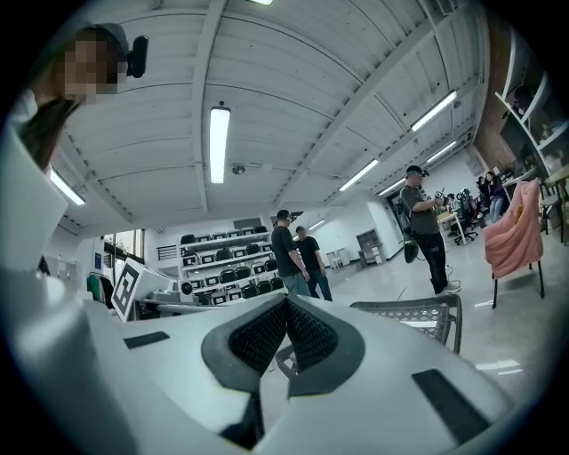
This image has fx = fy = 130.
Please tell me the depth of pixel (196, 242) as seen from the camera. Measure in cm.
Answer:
Pixel (196, 242) appears at a camera distance of 240.0 centimetres.
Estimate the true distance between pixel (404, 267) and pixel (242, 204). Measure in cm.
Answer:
A straight line from pixel (404, 267) to pixel (242, 204) would be 468.0 centimetres long.
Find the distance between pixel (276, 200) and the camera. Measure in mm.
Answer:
The camera is separated from pixel (276, 200) by 3893 millimetres.
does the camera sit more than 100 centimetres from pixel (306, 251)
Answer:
yes
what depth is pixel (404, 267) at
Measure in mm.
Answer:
Relative to the camera, pixel (404, 267) sits at a depth of 2778 millimetres.
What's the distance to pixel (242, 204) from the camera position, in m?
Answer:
Pixel (242, 204) sits 3.528 metres from the camera.
